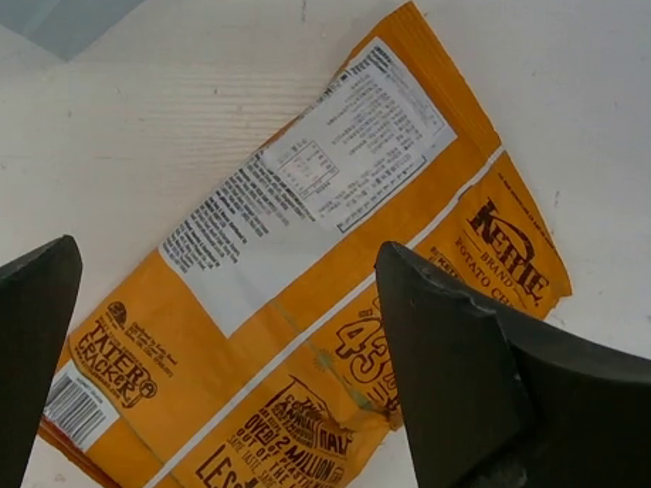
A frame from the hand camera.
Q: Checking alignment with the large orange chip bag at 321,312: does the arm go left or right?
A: right
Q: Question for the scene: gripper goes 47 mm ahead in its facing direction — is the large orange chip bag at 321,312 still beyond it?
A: no
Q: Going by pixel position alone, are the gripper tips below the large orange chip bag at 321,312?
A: no
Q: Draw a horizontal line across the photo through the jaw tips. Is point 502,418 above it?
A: no
